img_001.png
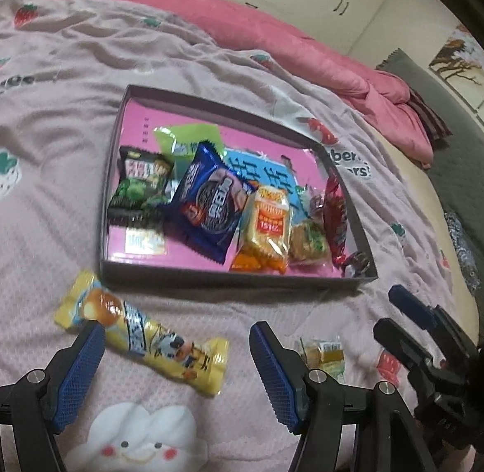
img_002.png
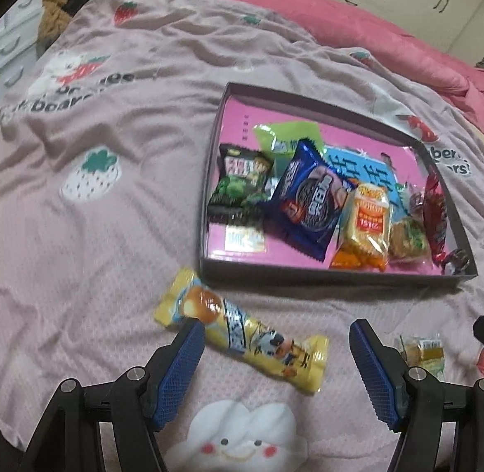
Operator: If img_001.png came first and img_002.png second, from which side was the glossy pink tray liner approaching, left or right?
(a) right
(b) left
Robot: b
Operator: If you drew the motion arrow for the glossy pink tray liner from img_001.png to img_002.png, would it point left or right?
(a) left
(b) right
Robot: b
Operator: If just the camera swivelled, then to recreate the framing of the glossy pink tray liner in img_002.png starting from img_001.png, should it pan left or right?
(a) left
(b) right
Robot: a
